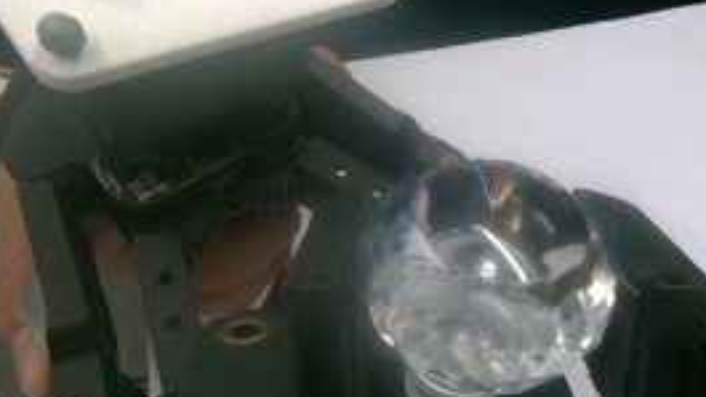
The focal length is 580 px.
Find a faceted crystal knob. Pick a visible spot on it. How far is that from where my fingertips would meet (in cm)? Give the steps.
Where the fingertips would meet: pixel (470, 254), depth ~ 11.2 cm
Faceted crystal knob: pixel (491, 281), depth ~ 7.8 cm
Forward = object depth - fingertip depth = 7.8 - 11.2 = -3.4 cm
Right of the fingertips ~ 0.0 cm
Down from the fingertips ~ 0.2 cm
Distance = sqrt(forward**2 + right**2 + down**2) = sqrt((-3.4)**2 + 0.0**2 + 0.2**2) = 3.4 cm
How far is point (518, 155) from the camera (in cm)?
35.6
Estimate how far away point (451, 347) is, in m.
0.077
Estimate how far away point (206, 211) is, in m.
0.138
